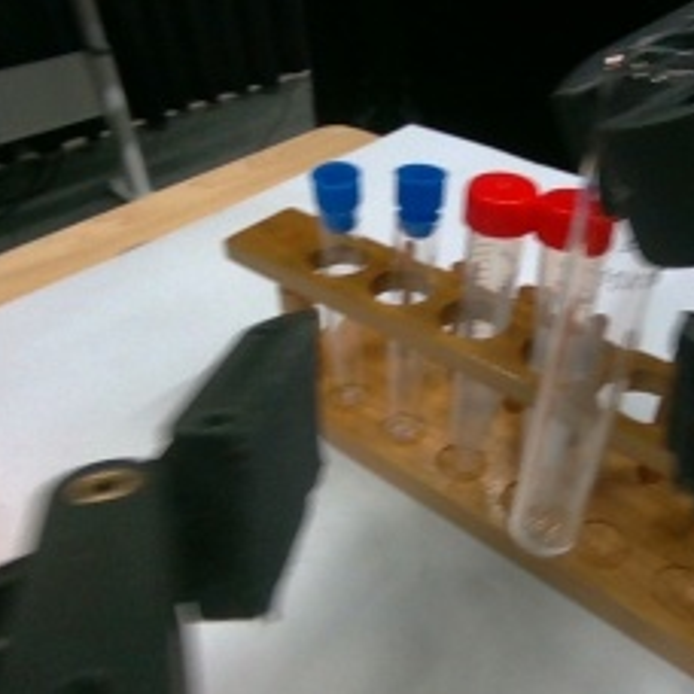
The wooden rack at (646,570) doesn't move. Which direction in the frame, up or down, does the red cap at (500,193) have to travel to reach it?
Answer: Down.
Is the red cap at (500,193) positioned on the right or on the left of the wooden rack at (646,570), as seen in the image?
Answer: Left.
